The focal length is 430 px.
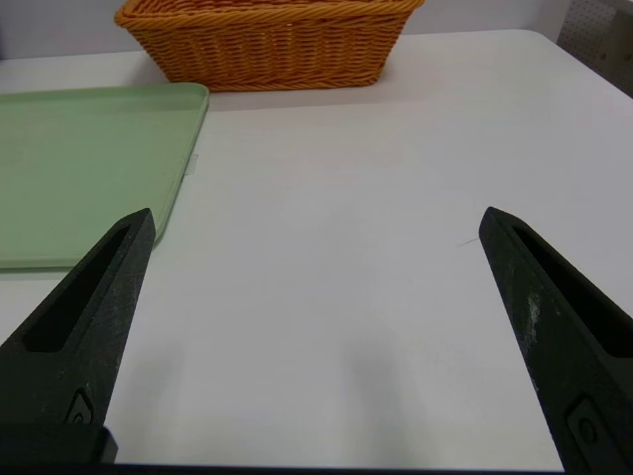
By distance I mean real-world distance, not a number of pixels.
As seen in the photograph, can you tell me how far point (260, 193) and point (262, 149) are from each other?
65 mm

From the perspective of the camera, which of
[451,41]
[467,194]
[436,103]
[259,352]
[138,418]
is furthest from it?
[451,41]

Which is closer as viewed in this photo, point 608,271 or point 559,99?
point 608,271

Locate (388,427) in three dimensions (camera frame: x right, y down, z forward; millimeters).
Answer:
(31, 83, 190)

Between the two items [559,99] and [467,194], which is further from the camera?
[559,99]

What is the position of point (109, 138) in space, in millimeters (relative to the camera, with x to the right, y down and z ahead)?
(-192, -92, 381)

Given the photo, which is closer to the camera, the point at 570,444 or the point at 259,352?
the point at 570,444

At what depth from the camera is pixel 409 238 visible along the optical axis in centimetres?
28.2

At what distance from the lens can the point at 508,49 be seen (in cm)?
53.2

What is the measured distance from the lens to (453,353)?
219mm

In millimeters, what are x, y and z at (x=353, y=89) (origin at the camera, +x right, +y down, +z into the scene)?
(37, -156, 455)

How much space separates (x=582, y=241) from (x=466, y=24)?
1.361 ft

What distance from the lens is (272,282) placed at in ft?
0.830

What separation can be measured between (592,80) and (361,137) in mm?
263

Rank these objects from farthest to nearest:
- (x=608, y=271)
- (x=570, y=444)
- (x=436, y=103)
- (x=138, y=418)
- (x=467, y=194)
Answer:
1. (x=436, y=103)
2. (x=467, y=194)
3. (x=608, y=271)
4. (x=138, y=418)
5. (x=570, y=444)

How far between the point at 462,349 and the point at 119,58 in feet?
1.826

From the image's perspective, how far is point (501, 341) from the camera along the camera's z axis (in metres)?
0.223

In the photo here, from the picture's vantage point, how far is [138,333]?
0.225 m

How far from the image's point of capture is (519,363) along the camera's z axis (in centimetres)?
21.4

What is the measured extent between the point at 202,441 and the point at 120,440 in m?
0.037

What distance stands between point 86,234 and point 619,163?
15.55 inches

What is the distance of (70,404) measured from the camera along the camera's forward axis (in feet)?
0.217

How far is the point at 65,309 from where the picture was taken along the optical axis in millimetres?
79
